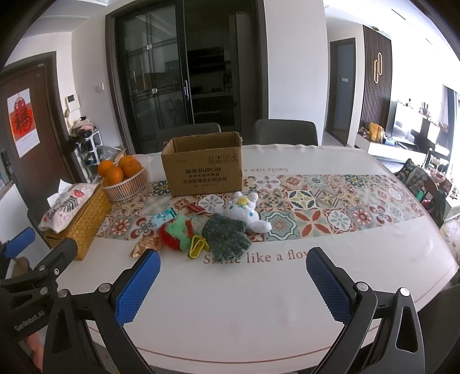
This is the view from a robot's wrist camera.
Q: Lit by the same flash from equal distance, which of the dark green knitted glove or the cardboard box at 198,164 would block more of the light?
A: the cardboard box
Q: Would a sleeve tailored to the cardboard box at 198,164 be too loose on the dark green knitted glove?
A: yes
